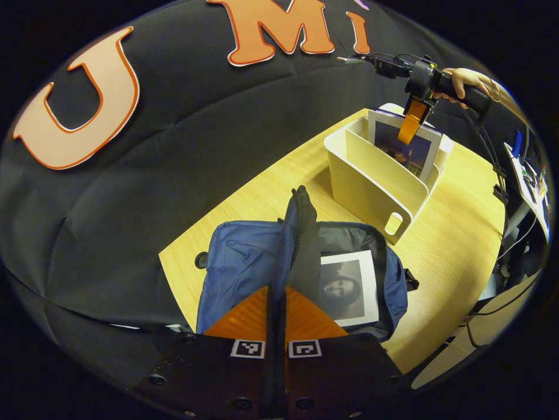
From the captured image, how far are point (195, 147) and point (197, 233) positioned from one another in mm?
299

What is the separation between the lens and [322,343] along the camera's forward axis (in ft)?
0.20

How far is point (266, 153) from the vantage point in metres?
0.56

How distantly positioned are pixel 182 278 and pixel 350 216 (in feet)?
1.67

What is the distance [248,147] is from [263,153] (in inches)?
2.62

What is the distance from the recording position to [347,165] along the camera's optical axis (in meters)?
0.33

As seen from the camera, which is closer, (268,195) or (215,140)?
(215,140)

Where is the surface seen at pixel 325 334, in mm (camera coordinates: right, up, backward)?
(25, -73, -74)

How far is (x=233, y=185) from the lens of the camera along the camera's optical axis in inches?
22.17

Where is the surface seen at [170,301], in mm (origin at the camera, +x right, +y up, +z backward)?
(-362, -349, -478)

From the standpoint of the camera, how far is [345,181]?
0.38 metres

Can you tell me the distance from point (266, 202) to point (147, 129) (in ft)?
1.27

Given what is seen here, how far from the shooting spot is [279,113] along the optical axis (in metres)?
0.46

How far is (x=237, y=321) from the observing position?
0.284 feet

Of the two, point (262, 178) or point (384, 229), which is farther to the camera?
point (262, 178)

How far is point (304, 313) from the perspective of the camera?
97 mm

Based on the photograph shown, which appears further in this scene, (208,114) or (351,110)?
(351,110)

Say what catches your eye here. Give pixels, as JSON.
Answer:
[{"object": "schoolbag", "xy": [243, 262]}]
